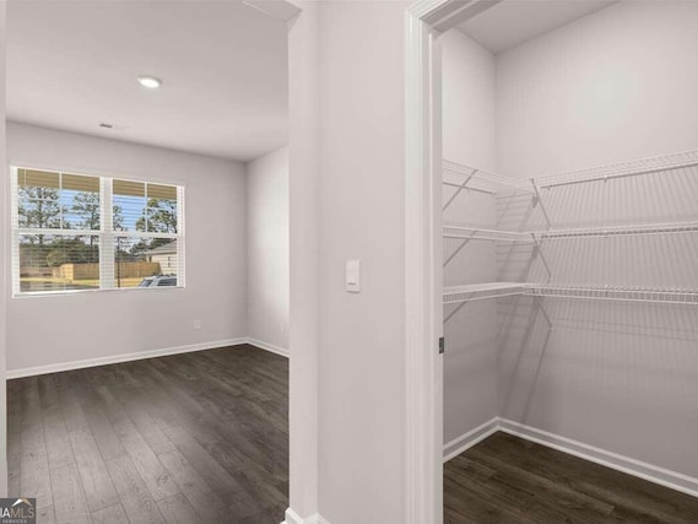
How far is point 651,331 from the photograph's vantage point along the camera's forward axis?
7.14 ft

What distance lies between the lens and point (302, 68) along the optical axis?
1.70 m

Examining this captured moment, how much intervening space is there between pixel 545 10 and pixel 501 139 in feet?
2.58

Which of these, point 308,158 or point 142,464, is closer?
point 308,158

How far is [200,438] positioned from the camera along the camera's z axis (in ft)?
8.94

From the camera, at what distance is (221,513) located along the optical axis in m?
1.96

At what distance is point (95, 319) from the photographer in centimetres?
454

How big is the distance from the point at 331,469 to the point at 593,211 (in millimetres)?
2089

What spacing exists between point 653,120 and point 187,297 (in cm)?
506

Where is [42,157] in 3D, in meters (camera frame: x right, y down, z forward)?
(-3.27, -1.11, 4.22)

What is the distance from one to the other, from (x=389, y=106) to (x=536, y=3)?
1597mm

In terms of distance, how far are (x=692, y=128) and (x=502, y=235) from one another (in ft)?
3.63

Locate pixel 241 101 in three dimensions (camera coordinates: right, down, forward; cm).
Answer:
(-97, -144, 354)

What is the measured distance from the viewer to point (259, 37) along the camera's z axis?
101 inches

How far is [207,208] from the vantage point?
5.41m

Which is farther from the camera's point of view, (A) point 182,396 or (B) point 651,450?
(A) point 182,396

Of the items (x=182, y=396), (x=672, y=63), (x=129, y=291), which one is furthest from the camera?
(x=129, y=291)

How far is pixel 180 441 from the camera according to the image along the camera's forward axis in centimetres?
269

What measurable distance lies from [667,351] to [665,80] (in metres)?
1.46

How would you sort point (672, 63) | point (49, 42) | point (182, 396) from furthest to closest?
point (182, 396) > point (49, 42) > point (672, 63)

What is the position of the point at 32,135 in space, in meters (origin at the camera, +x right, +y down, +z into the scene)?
(-3.32, -1.33, 4.15)

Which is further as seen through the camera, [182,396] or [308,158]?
[182,396]

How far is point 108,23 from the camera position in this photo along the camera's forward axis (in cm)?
240
